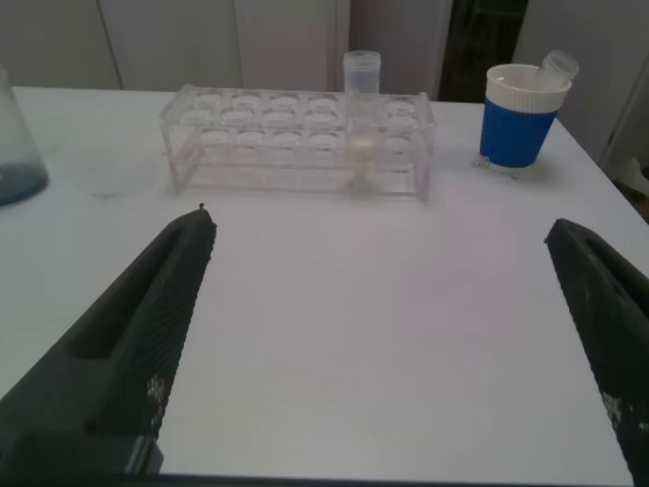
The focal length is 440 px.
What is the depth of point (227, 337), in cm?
28.7
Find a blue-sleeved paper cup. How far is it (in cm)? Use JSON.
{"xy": [523, 106], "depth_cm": 40.5}
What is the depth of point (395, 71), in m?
1.233
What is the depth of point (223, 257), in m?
0.346
